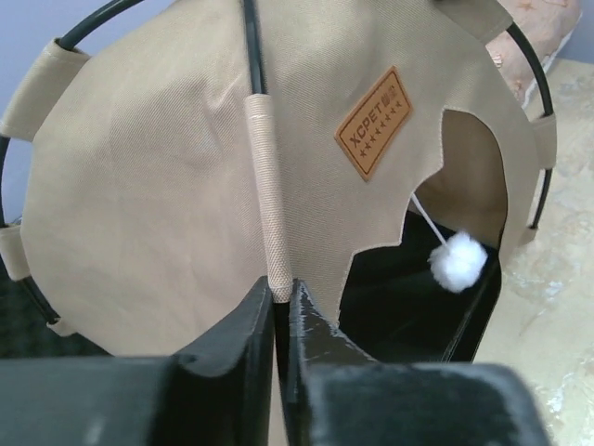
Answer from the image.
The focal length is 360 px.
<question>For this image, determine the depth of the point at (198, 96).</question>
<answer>approx. 15.9 cm</answer>
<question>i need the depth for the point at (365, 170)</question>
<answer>approx. 18.5 cm</answer>
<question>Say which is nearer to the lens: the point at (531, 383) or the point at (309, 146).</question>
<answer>the point at (309, 146)</answer>
